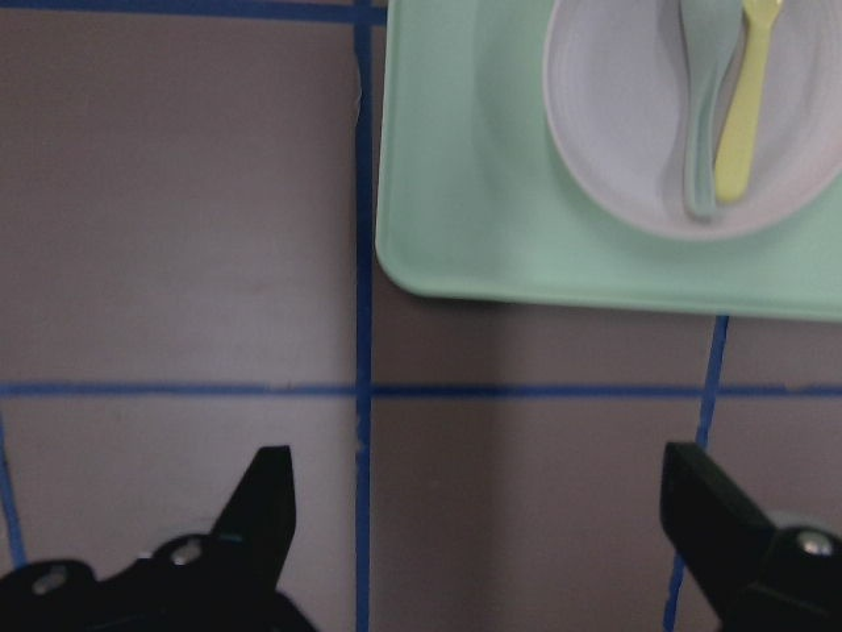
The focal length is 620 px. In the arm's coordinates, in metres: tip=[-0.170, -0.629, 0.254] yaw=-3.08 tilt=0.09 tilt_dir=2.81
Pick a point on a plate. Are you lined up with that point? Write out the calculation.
Plate: pixel (615, 66)
Going straight down, the gripper lands at: (429, 290)
Gap right in the image ≈ 0.109 m
Gap up in the image ≈ 0.128 m
Image right, in the arm's axes = (cos(yaw), sin(yaw)) = (cos(-3.08), sin(-3.08)) = (-0.998, -0.062)
Image up, in the arm's axes = (-sin(yaw), cos(yaw)) = (0.062, -0.998)
Move = gap right · image right + gap up · image up = 0.109 · (-0.998, -0.062) + 0.128 · (0.062, -0.998) = (-0.101, -0.135) m
Target = tip + move = (-0.170, -0.629) + (-0.101, -0.135) = (-0.271, -0.764) m
Length of the move = √((-0.101)² + (-0.135)²) = 0.169 m
Lined up (within 0.02 m)? 0.169 ≥ 0.02, so no
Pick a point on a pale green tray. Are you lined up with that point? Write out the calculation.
Pale green tray: pixel (483, 216)
Going straight down, the gripper lands at: (429, 290)
Gap right in the image ≈ 0.035 m
Gap up in the image ≈ 0.043 m
Image right, in the arm's axes = (cos(yaw), sin(yaw)) = (cos(-3.08), sin(-3.08)) = (-0.998, -0.062)
Image up, in the arm's axes = (-sin(yaw), cos(yaw)) = (0.062, -0.998)
Move = gap right · image right + gap up · image up = 0.035 · (-0.998, -0.062) + 0.043 · (0.062, -0.998) = (-0.032, -0.045) m
Target = tip + move = (-0.170, -0.629) + (-0.032, -0.045) = (-0.202, -0.674) m
Length of the move = √((-0.032)² + (-0.045)²) = 0.055 m
Lined up (within 0.02 m)? 0.055 ≥ 0.02, so no
